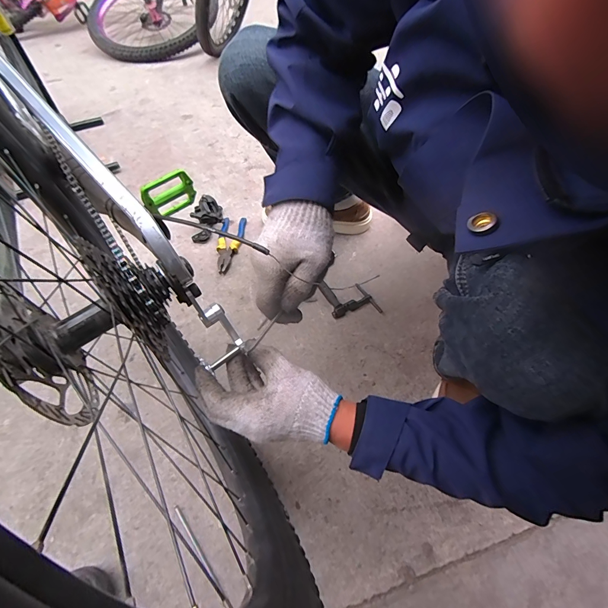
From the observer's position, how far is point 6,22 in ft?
2.865

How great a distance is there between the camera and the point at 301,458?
55.0 cm

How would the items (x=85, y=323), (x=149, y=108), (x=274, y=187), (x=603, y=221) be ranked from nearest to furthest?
(x=603, y=221) → (x=85, y=323) → (x=274, y=187) → (x=149, y=108)

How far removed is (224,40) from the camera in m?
1.630

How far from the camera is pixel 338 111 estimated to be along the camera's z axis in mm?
349

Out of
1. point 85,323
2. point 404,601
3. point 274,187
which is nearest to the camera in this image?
point 85,323

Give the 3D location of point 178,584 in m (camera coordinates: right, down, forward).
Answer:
(-0.172, 0.386, 0.465)

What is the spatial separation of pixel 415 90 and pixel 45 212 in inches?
18.48

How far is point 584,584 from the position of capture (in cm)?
46.2

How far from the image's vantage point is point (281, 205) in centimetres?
35.6

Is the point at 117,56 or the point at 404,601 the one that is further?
the point at 117,56

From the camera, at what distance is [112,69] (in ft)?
5.054

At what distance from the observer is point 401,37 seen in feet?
0.686

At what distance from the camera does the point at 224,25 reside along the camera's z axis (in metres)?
1.547

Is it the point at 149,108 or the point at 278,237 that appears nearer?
the point at 278,237

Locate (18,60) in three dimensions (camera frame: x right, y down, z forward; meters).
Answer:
(-0.854, -0.726, 1.010)

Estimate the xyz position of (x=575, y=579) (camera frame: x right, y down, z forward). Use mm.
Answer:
(373, 380, 465)

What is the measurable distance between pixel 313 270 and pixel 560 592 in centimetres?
55.5

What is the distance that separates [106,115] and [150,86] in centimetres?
26.6

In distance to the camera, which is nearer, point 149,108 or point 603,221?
point 603,221

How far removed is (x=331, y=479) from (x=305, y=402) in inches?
9.74

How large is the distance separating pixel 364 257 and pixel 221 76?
0.488 meters

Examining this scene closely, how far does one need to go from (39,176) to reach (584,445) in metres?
0.651
